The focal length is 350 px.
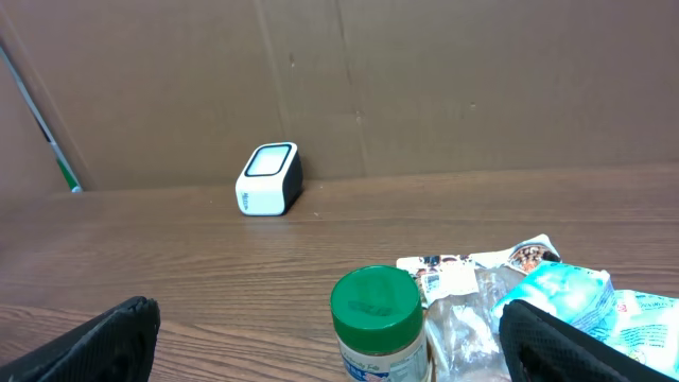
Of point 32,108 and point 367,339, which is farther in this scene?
point 32,108

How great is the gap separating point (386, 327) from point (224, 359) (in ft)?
0.621

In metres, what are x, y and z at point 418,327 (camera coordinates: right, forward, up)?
(0.056, 0.235, -0.094)

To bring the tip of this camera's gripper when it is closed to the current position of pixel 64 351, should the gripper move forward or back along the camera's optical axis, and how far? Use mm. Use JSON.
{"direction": "back", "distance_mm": 32}

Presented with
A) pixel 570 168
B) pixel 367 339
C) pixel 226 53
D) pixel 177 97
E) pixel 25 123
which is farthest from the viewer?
pixel 25 123

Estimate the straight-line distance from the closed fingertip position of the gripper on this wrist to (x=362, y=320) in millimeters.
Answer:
144

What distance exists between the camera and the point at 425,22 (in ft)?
1.702

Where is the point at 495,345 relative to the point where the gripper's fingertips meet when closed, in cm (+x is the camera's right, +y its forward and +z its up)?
(11.4, 15.0, -7.7)

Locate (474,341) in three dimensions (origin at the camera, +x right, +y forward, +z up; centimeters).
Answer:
(10.2, 25.2, -11.2)

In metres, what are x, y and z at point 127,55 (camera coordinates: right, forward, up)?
(-0.431, 0.705, 0.277)

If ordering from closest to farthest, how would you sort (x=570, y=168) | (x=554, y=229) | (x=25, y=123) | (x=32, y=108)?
1. (x=554, y=229)
2. (x=570, y=168)
3. (x=32, y=108)
4. (x=25, y=123)

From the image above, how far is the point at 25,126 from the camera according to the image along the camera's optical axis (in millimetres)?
940

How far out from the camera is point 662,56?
45.9cm

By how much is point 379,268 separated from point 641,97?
494 mm

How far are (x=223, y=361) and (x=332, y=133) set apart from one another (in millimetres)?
432

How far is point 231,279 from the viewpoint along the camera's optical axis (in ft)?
1.439

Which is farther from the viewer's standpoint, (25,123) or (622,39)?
(25,123)

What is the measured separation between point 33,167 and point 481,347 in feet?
3.981

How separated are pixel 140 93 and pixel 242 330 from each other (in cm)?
61.7

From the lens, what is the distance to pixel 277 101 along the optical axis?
25.59 inches

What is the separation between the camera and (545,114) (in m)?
0.529

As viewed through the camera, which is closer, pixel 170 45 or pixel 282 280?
pixel 282 280

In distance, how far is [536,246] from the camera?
314 millimetres

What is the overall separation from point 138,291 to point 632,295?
1.709 feet

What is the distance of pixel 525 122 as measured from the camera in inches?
21.37

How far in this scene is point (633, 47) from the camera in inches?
18.21

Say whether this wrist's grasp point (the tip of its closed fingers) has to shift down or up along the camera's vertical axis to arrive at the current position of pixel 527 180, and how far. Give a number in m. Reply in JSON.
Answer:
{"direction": "up", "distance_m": 0.048}
